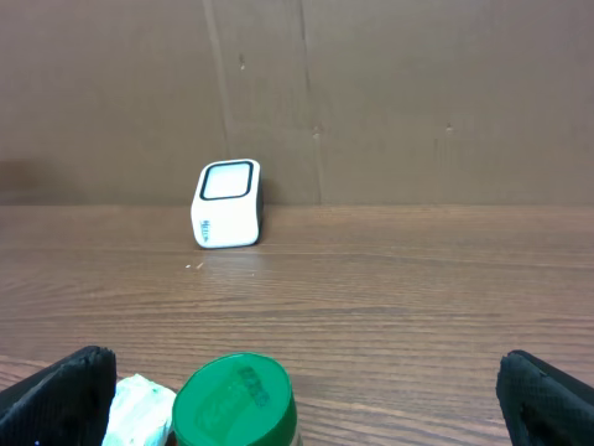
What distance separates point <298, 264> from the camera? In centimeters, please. 49.6 centimeters
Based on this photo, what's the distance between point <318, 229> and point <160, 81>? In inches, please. 13.9 inches
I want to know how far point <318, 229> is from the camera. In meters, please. 0.575 meters
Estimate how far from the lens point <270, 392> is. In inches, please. 8.6 inches
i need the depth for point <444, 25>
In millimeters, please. 498 millimeters
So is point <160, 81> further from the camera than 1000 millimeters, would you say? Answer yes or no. no
